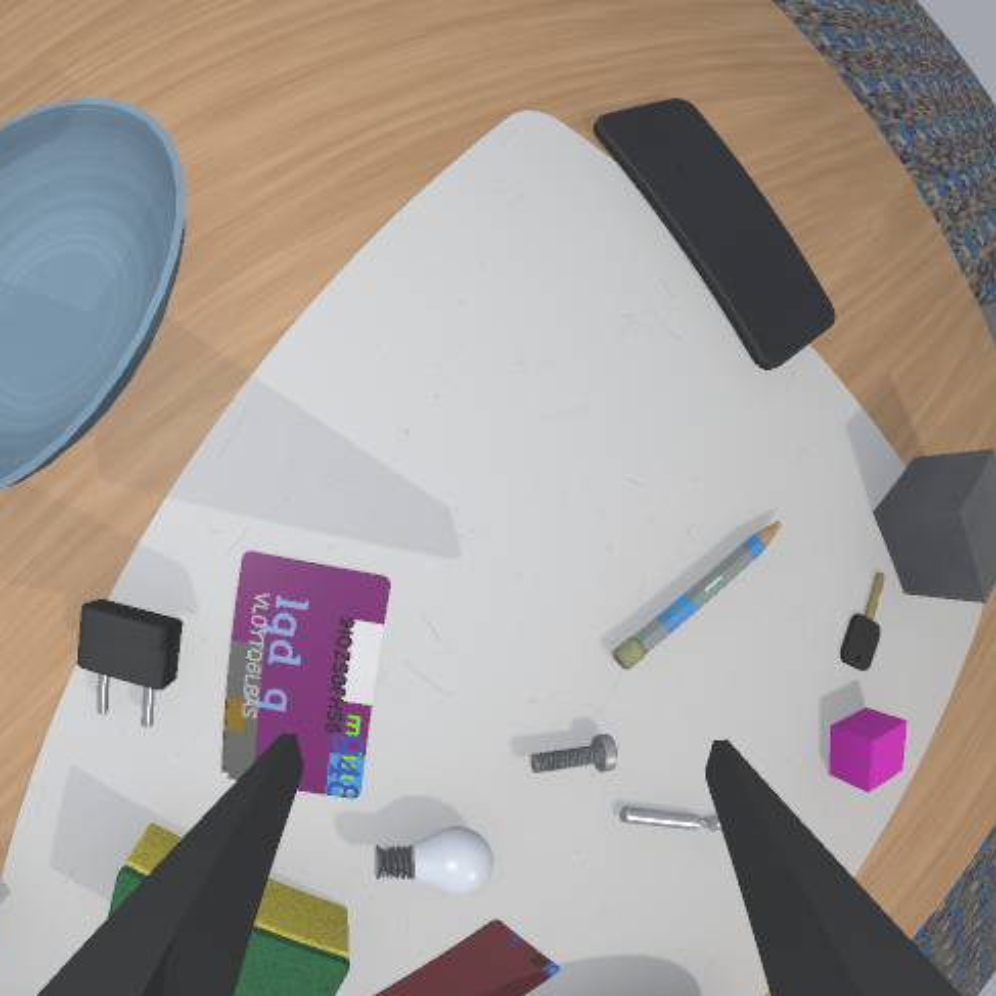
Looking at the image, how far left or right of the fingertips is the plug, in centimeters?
12.4 cm left
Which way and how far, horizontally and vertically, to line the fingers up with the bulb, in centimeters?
2.4 cm left / 6.8 cm down
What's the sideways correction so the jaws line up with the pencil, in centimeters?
7.5 cm right
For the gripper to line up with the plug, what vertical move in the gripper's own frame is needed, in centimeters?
1.4 cm up
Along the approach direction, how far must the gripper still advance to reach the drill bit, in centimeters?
5.6 cm
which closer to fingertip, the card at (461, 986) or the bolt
the bolt
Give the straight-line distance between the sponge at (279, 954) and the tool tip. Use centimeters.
11.8 cm
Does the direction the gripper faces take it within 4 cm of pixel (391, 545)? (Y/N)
N
